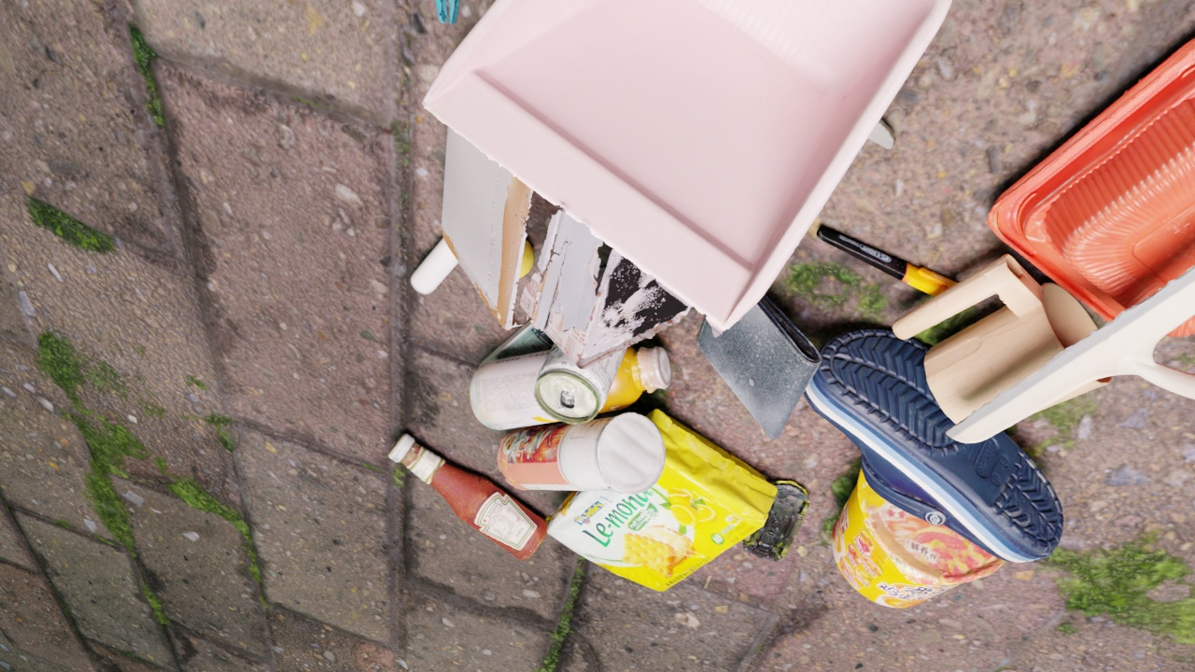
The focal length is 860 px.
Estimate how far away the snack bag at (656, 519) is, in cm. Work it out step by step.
Edge pixels: (548, 532), (777, 490)
True size: about 24.7 cm
Size in the image = sqrt((777 - 548)^2 + (532 - 490)^2) = 233 px
Distance = focal length * true size / size in the image = 860 * 24.7 / 233 = 91.2 cm
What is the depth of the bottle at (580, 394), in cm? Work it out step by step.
Edge pixels: (469, 396), (669, 376)
True size: about 18.7 cm
Size in the image = sqrt((669 - 469)^2 + (396 - 376)^2) = 201 px
Distance = focal length * true size / size in the image = 860 * 18.7 / 201 = 80.0 cm
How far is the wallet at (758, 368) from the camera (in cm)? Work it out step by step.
Edge pixels: (701, 325), (783, 429)
True size: about 11.1 cm
Size in the image = sqrt((783 - 701)^2 + (429 - 325)^2) = 132 px
Distance = focal length * true size / size in the image = 860 * 11.1 / 132 = 72.3 cm
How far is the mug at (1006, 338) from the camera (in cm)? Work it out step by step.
Edge pixels: (930, 390), (1072, 295)
True size: about 13.0 cm
Size in the image = sqrt((1072 - 930)^2 + (390 - 295)^2) = 171 px
Distance = focal length * true size / size in the image = 860 * 13.0 / 171 = 65.4 cm
